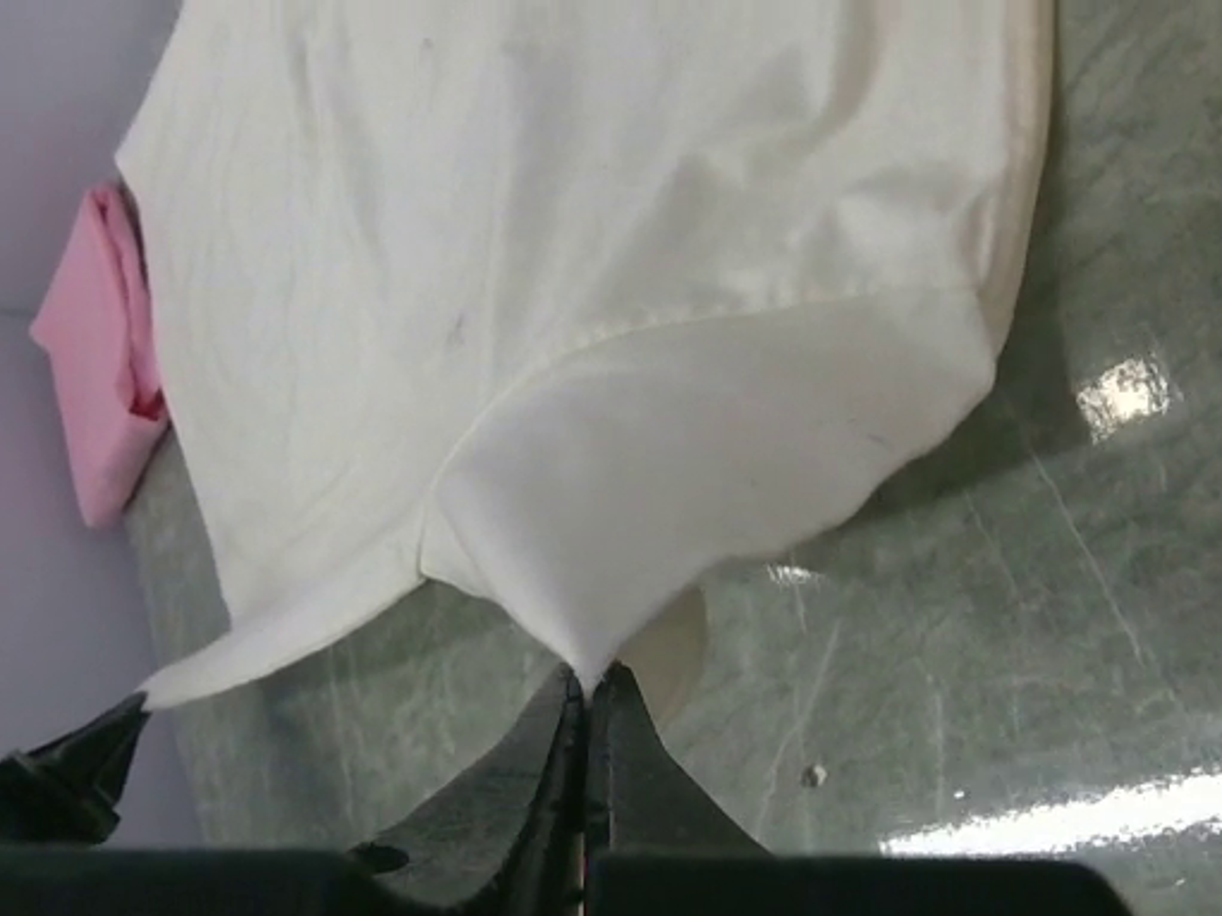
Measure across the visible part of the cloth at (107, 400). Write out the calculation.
Real size ≈ 22.7 cm
Edges: (73, 227), (127, 499)
Size in pixels = √((127 − 73)² + (499 − 227)²) = 277 px
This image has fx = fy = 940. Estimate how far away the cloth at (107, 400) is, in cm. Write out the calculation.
Distance = focal length × real size / size in pixels = 940 × 22.7 / 277 = 77.0 cm
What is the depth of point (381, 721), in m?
0.545
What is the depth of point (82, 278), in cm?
76.6
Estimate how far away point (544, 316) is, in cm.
37.1
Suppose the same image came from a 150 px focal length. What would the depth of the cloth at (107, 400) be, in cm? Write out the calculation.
Distance = focal length × real size / size in pixels = 150 × 22.7 / 277 = 12.3 cm
